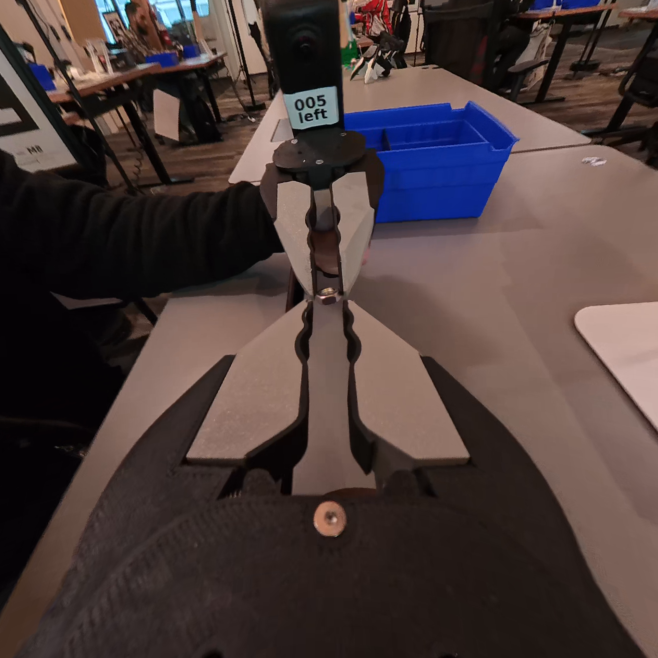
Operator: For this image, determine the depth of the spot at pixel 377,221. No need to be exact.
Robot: 0.43 m
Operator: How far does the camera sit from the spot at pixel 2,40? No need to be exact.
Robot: 0.49 m
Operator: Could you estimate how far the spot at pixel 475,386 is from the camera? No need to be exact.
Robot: 0.24 m
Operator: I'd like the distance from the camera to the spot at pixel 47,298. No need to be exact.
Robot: 0.34 m
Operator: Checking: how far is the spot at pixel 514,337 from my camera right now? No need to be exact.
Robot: 0.27 m
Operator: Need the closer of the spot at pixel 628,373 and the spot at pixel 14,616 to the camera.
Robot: The spot at pixel 14,616
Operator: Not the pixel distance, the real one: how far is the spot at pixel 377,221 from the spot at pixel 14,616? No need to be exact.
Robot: 0.51 m
